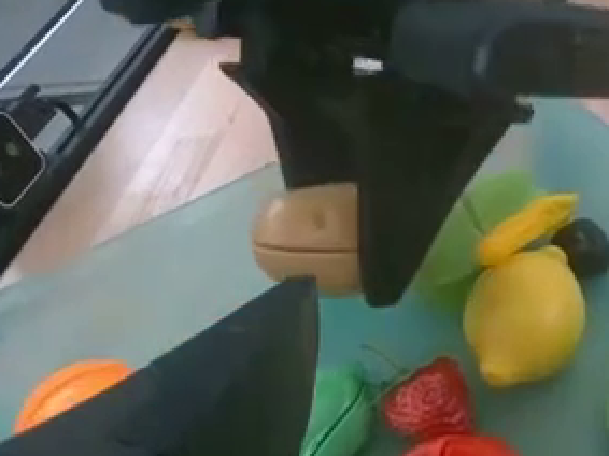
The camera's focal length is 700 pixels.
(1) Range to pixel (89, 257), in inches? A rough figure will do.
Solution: 11 inches from the camera.
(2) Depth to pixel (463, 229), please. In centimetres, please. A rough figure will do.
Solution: 27 centimetres, roughly.
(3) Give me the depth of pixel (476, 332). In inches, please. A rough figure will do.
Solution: Depth: 10 inches.
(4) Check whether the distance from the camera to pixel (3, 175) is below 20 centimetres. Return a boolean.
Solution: false
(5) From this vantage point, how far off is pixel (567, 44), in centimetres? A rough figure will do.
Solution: Around 15 centimetres.
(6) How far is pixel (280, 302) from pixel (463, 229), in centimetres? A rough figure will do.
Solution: Close to 19 centimetres.
